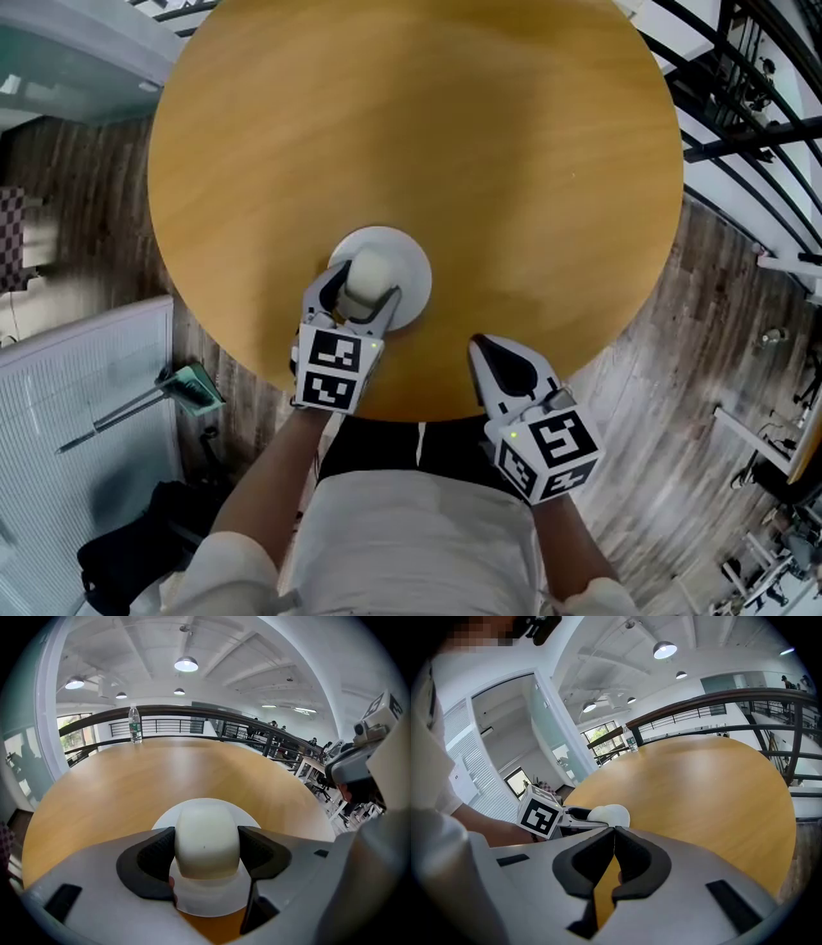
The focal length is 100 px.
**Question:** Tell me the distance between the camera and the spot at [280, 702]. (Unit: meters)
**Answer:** 4.09

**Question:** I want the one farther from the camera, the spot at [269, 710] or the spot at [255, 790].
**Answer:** spot at [269, 710]

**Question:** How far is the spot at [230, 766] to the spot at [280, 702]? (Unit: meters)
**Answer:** 7.64

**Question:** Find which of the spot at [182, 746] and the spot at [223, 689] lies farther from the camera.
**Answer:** spot at [223, 689]

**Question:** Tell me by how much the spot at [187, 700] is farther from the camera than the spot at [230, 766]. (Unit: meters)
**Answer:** 4.37

